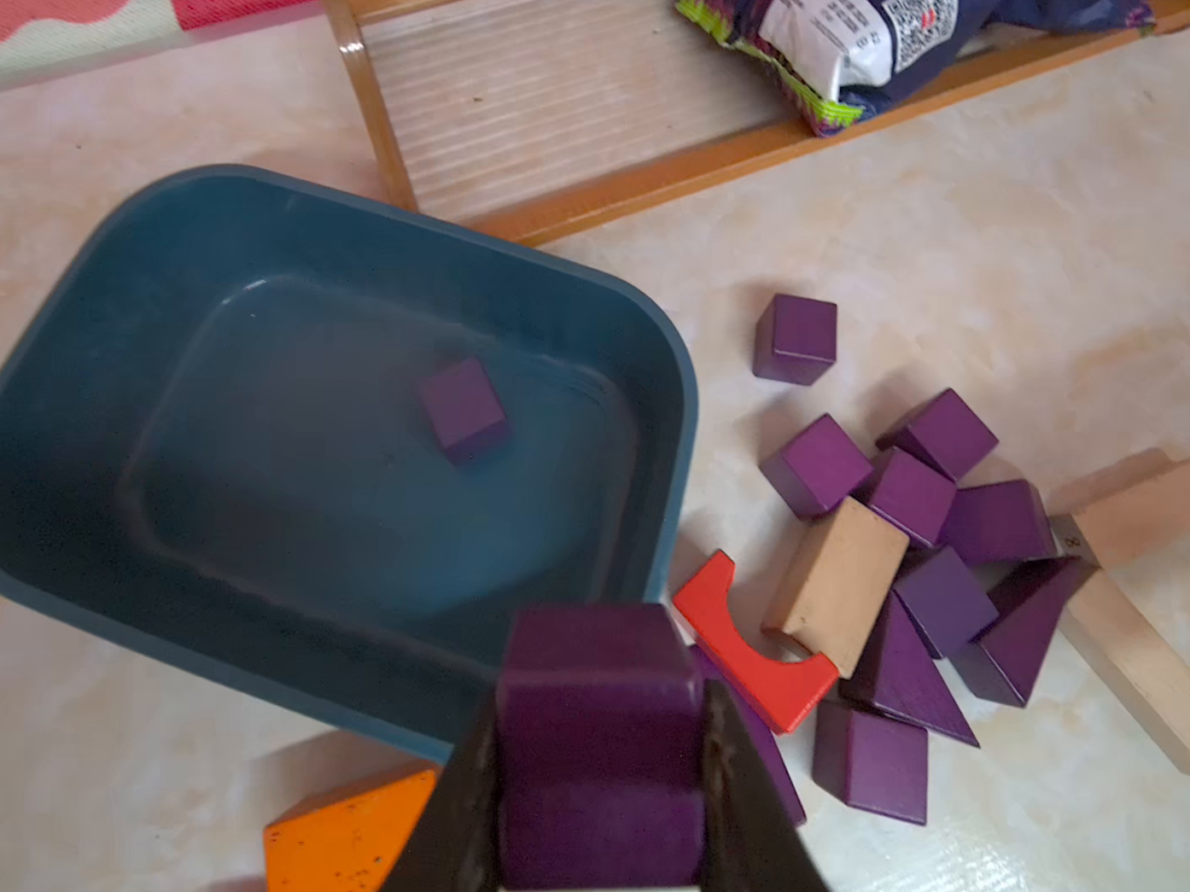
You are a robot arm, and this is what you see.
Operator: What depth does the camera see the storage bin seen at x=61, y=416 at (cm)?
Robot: about 22.3 cm
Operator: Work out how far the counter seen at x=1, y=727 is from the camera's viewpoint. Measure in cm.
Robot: about 22.5 cm
